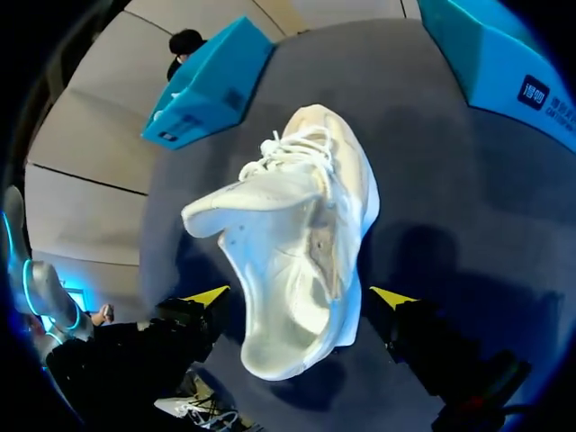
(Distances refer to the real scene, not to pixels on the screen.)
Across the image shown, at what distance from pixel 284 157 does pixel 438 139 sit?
188 mm

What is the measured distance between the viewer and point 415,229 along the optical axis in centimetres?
17.5

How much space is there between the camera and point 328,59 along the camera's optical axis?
0.870ft

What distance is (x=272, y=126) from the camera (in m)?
0.30

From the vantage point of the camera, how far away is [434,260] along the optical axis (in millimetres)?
159

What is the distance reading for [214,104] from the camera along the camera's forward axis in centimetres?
28.0

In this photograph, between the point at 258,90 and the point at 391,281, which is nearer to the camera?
the point at 391,281

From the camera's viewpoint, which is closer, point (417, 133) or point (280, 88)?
point (417, 133)

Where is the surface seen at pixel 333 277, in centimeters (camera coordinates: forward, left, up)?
(11.8, -2.1, -3.6)

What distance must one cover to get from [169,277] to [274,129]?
0.46 m

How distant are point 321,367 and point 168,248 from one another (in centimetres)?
46.9

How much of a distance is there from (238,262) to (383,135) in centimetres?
21.7

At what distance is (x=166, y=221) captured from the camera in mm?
452

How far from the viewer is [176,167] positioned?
47.1 cm

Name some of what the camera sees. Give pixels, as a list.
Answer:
- shoe (297,225)

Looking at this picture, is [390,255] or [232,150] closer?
[390,255]

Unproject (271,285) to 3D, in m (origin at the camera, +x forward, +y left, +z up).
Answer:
(0.163, 0.026, -0.058)

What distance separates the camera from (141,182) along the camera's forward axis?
1.08m
